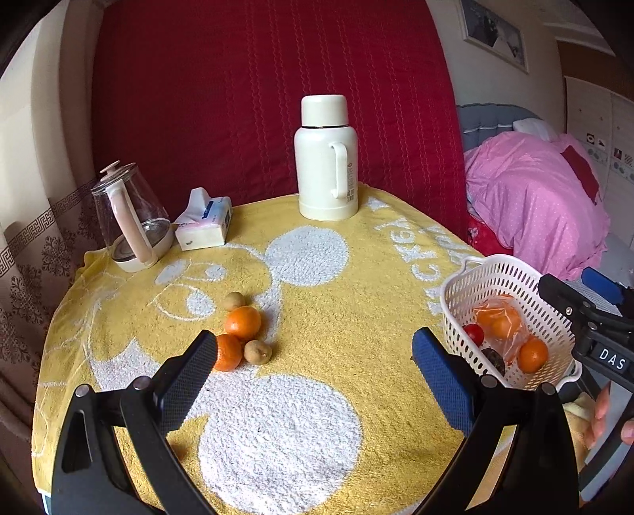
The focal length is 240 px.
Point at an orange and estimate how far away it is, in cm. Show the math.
Pixel: (243, 322)
Endpoints: (228, 314), (259, 329)
Size in the image = sqrt((259 - 228)^2 + (329 - 314)^2) = 34 px
Physical size: about 3.7 cm
Distance = focal length * physical size / size in the image = 240 * 3.7 / 34 = 26.1 cm
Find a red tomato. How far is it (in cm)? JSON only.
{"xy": [474, 331], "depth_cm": 21.2}
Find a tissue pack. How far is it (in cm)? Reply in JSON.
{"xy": [203, 224], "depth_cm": 40.3}
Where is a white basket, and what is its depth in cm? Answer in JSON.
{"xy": [498, 274], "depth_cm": 24.4}
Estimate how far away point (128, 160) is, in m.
0.727
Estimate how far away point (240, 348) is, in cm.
22.8
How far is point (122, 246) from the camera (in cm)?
35.4
